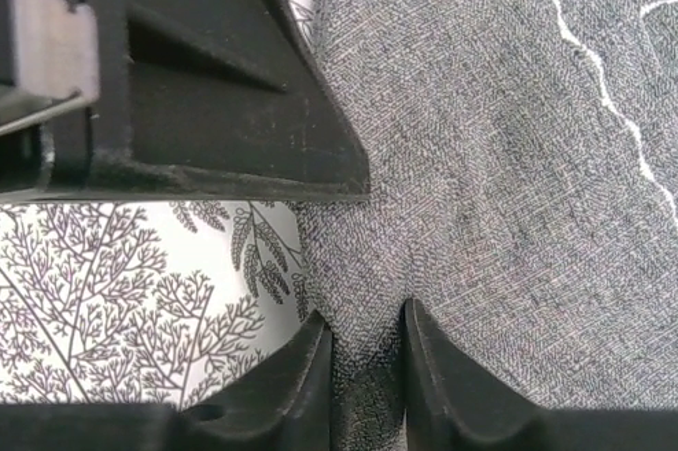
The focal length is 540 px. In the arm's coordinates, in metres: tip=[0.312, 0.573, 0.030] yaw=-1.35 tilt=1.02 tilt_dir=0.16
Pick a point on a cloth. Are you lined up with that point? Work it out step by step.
Cloth: pixel (575, 91)
Going straight down, the gripper lands at: (371, 313)
Gap right in the image ≈ 0.061 m
Gap up in the image ≈ 0.065 m
Image right, in the arm's axes = (cos(yaw), sin(yaw)) = (cos(-1.35), sin(-1.35)) = (0.219, -0.976)
Image up, in the arm's axes = (-sin(yaw), cos(yaw)) = (0.976, 0.219)
Move = gap right × image right + gap up × image up = 0.061 × (0.219, -0.976) + 0.065 × (0.976, 0.219) = (0.077, -0.045) m
New position = tip + move = (0.312, 0.573) + (0.077, -0.045) = (0.389, 0.528) m
Distance to move = √(0.077² + (-0.045)²) = 0.089 m
Lined up (within 0.02 m)? 0.089 ≥ 0.02, so no
